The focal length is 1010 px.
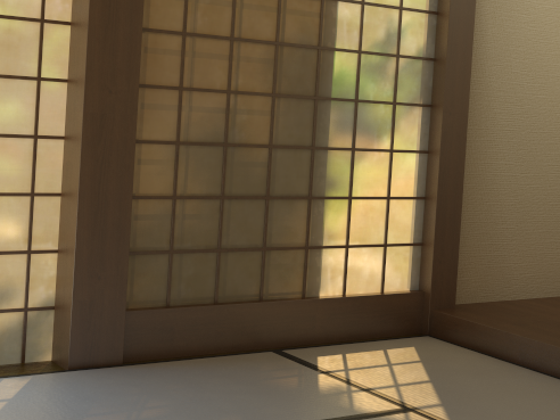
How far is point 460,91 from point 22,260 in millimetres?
2483

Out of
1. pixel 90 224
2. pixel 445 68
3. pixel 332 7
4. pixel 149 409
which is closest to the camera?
pixel 149 409

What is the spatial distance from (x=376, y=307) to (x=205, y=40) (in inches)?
66.7

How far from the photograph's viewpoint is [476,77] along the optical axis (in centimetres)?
557

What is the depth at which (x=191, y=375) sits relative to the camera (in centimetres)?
437

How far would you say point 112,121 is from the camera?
4.30m

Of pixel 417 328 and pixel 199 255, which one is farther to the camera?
pixel 417 328

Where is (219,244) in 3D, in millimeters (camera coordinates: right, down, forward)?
(-287, 159, 4782)

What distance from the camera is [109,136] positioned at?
4302mm

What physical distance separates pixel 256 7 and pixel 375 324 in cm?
177

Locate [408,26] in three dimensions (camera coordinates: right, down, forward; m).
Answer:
(0.68, -0.97, 5.28)

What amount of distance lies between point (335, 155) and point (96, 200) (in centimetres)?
135

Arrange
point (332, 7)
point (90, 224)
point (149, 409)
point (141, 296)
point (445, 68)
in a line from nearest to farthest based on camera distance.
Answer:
point (149, 409) < point (90, 224) < point (141, 296) < point (332, 7) < point (445, 68)

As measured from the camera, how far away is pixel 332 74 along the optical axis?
504cm

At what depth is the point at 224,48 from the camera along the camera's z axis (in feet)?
15.3

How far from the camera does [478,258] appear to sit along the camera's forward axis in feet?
18.8

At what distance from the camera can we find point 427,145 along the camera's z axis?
5.45 meters

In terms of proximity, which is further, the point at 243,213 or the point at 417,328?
the point at 417,328

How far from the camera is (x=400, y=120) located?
5.32 metres

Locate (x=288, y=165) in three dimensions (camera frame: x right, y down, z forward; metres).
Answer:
(0.04, -0.22, 4.96)

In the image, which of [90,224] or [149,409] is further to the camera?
[90,224]

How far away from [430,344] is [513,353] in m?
0.44

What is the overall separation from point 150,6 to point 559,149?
2796 millimetres
